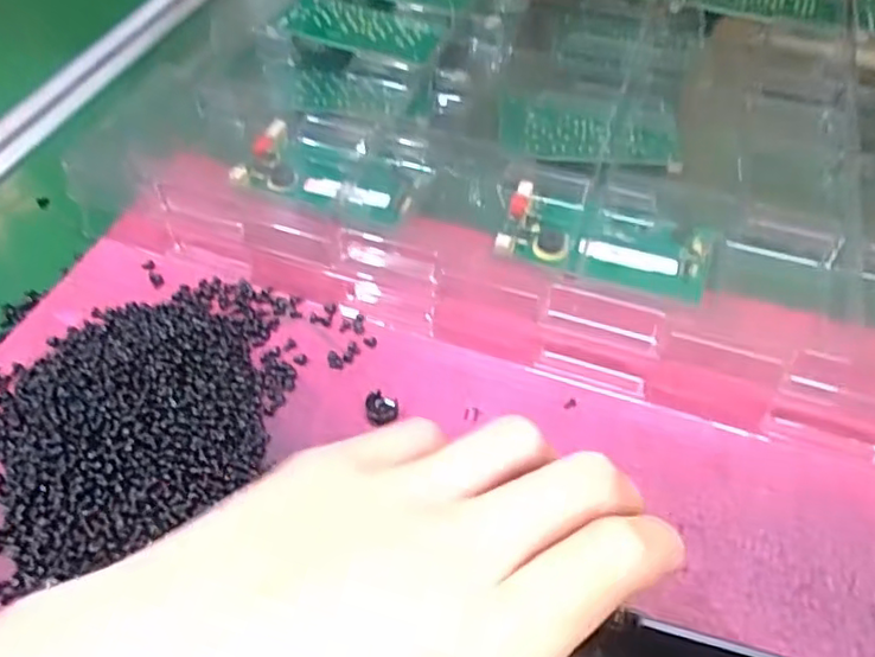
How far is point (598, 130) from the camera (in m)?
0.43
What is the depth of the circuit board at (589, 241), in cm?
37.4
